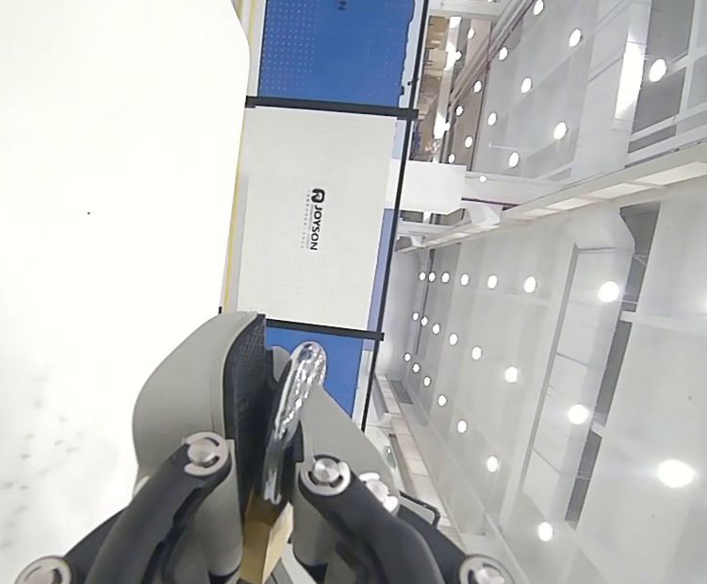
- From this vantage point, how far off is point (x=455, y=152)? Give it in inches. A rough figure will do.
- 463 in.
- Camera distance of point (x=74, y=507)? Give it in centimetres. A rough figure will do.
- 25 cm.
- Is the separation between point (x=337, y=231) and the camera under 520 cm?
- Yes.
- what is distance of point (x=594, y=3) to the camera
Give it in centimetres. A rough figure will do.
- 805 cm.
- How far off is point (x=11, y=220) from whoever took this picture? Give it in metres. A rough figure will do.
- 0.18 m.
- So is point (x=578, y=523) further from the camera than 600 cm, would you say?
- Yes.
